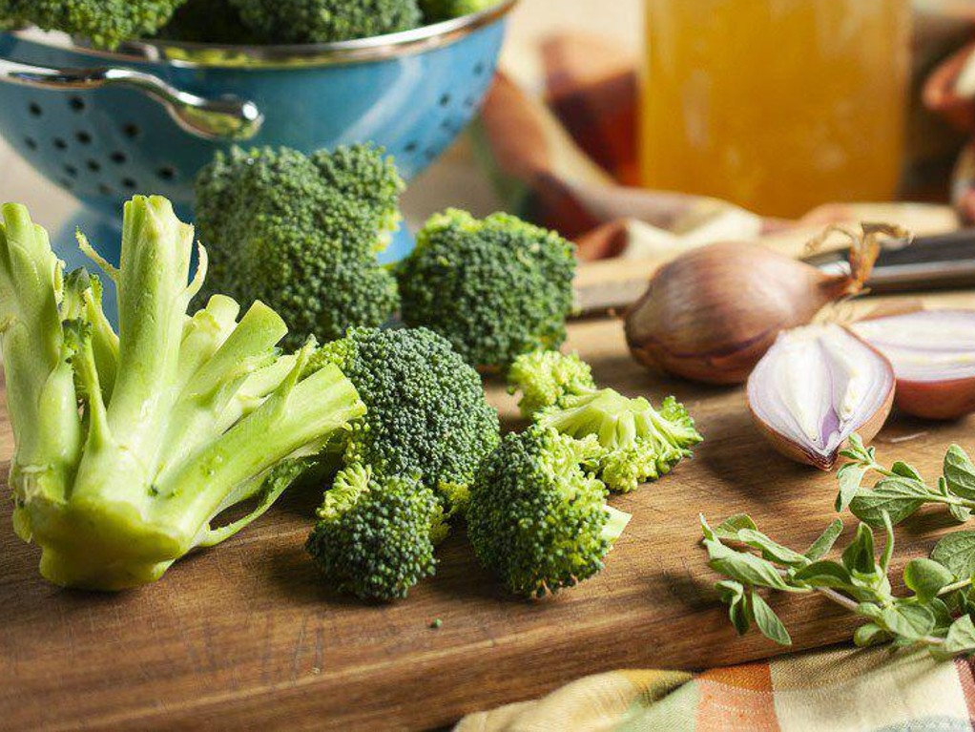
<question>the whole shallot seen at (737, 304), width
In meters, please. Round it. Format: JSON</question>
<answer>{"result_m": 0.03}</answer>
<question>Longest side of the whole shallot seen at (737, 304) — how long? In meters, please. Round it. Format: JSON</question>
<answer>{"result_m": 0.07}</answer>
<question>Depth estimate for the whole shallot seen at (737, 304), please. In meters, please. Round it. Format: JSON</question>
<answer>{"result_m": 0.54}</answer>
